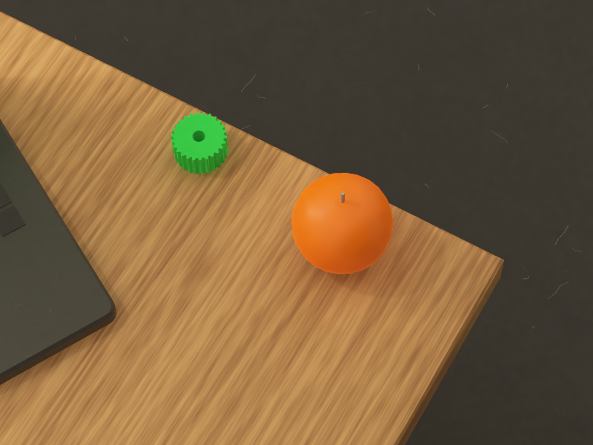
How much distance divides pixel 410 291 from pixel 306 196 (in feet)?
0.30

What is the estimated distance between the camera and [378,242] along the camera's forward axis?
3.135ft

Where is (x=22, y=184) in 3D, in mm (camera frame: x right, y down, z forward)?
(-175, -24, 1012)

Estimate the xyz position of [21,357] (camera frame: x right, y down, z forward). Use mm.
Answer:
(-166, 82, 958)

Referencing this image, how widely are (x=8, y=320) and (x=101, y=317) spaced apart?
0.06 metres

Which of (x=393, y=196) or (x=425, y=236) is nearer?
(x=425, y=236)

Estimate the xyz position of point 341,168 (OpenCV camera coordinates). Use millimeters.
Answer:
(50, -60, 1772)

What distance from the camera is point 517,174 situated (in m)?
1.76

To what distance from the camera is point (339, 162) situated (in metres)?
1.78

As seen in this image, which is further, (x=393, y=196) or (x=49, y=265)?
(x=393, y=196)

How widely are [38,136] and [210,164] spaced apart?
11.8 cm

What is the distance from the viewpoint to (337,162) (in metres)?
1.78

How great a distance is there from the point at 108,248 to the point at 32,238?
48 millimetres

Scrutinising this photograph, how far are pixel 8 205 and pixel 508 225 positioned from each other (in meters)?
0.84

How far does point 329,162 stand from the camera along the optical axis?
1776mm

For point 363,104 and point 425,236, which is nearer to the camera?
point 425,236

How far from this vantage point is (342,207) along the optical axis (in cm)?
94.8

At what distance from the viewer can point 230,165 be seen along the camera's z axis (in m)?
1.03

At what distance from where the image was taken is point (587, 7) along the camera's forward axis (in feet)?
6.12

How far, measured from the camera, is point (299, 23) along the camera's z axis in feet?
6.11

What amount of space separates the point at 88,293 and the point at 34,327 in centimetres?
3.9
